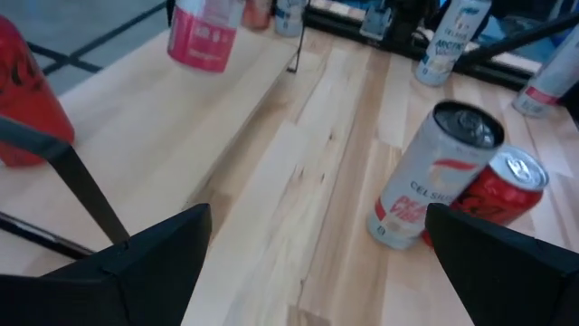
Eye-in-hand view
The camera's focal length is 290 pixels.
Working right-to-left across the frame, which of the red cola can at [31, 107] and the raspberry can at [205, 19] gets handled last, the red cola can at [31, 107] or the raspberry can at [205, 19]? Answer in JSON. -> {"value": "the red cola can"}
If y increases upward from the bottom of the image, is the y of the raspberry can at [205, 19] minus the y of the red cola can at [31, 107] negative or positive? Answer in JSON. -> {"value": "positive"}
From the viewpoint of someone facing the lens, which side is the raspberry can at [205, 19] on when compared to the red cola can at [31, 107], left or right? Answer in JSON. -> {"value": "left"}
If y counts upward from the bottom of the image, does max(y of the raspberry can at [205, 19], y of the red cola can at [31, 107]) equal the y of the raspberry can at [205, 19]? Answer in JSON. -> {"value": "yes"}
